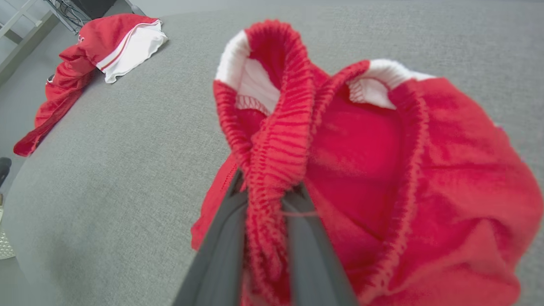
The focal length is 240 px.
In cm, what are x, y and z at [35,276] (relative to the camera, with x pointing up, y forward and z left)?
(-15.3, 27.8, 29.2)

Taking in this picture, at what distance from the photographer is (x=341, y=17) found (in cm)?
27.8

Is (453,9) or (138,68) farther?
(138,68)

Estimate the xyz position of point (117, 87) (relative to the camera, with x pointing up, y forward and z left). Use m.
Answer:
(0.109, 0.384, 0.255)

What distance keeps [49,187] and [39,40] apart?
2.997m

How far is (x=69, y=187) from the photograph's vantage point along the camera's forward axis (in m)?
0.312

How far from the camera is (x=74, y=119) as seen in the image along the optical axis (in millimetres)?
400

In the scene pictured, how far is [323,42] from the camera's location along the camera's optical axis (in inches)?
10.25

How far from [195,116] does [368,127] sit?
208 millimetres

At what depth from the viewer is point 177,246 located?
20.8 cm

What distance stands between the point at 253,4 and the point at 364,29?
529mm

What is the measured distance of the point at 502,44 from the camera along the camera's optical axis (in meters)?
0.190

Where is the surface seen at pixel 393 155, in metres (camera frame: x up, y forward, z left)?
(-0.001, 0.120, -0.061)

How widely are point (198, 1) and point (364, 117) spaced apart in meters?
0.836

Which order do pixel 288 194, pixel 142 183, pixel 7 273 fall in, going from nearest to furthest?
pixel 288 194
pixel 142 183
pixel 7 273

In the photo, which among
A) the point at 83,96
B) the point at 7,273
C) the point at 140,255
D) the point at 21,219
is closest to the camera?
the point at 140,255

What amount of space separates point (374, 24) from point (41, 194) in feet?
1.647

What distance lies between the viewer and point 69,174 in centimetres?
32.4

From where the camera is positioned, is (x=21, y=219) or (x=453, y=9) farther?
(x=21, y=219)

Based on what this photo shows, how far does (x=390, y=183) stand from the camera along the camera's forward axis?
119 mm

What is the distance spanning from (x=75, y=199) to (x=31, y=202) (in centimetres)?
12.6

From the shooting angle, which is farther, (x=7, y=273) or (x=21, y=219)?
(x=21, y=219)

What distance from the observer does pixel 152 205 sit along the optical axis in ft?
0.780
